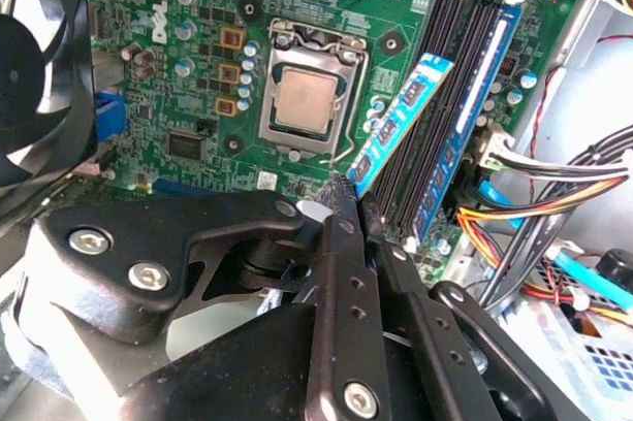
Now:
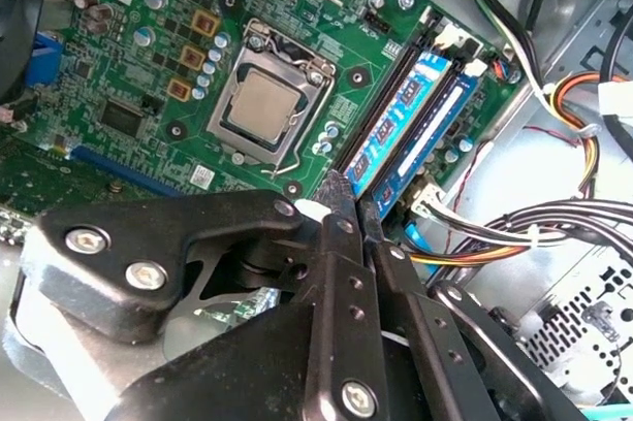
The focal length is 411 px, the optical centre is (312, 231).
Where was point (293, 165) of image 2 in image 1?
[349, 149]
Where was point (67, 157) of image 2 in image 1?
[150, 191]
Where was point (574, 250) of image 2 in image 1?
out of view
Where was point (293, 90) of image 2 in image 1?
[329, 75]
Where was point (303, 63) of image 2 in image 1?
[332, 46]
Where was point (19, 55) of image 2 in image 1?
[86, 116]
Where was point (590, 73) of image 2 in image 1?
out of view
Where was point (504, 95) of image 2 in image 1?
[564, 11]
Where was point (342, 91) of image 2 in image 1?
[379, 62]
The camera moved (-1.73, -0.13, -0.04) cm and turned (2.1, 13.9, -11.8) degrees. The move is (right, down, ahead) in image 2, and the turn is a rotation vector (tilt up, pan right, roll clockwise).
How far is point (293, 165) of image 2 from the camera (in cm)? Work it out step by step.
Same point in image 1: (349, 149)
Lens distortion: small
Corrected for the turn = (349, 149) rotated by (-2.1, -13.9, 11.8) degrees = (264, 163)
Shift in x = 264 - 293 = -29 px
Pixels from centre = 264 - 312 = -48 px
Depth = (focal length * move right - pixels from centre * move ahead) / shift = (411 * (-1.73) - (-48) * (-0.04)) / (-29) = (-711.03 - 1.92) / (-29) = -712.95 / (-29) = 24.6 cm
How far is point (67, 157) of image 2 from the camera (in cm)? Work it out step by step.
Same point in image 1: (150, 191)
Lens distortion: small
Corrected for the turn = (150, 191) rotated by (-2.1, -13.9, 11.8) degrees = (34, 154)
Shift in x = 34 - 67 = -33 px
Pixels from centre = 34 - 312 = -278 px
Depth = (focal length * move right - pixels from centre * move ahead) / shift = (411 * (-1.73) - (-278) * (-0.04)) / (-33) = (-711.03 - 11.12) / (-33) = -722.15 / (-33) = 21.9 cm
